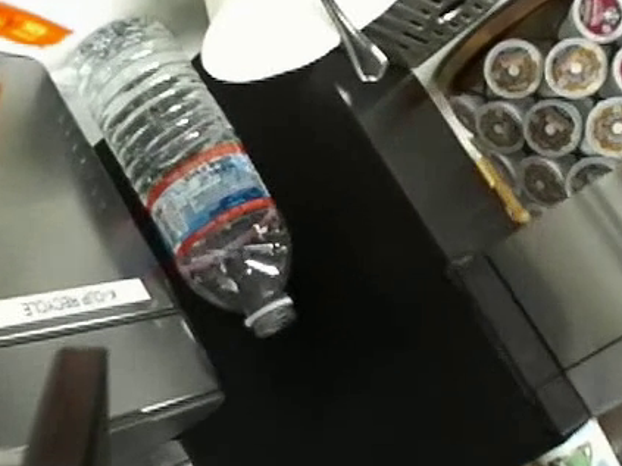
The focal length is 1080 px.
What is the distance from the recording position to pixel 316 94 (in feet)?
2.24

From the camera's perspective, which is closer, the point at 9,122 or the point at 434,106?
the point at 9,122

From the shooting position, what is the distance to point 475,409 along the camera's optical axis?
65.2 cm

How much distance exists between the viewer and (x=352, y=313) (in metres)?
0.68

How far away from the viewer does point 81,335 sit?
19.68 inches

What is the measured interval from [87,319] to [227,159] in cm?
12.4

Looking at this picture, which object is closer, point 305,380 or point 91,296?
point 91,296

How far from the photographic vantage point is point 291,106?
27.05 inches

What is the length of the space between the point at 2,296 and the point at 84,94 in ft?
0.55

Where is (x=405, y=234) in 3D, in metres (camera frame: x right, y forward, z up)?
(0.055, 0.664, -0.001)

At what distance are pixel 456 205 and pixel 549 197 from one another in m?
0.07

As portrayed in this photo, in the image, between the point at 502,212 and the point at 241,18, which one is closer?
the point at 241,18

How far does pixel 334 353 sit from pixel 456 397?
7.9 centimetres

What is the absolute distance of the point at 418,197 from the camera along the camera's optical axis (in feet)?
2.38

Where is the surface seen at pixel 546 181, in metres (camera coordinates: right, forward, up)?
(0.162, 0.782, 0.035)

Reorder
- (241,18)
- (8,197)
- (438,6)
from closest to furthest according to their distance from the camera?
1. (8,197)
2. (241,18)
3. (438,6)

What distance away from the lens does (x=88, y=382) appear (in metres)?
0.14

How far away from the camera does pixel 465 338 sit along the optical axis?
2.142 feet

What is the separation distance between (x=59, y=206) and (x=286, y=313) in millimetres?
143

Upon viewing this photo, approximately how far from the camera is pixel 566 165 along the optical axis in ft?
2.55

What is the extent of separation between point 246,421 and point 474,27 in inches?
12.64

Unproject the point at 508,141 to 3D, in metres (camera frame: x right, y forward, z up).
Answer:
(0.137, 0.785, 0.064)

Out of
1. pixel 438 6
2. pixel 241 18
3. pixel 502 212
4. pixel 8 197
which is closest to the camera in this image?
pixel 8 197
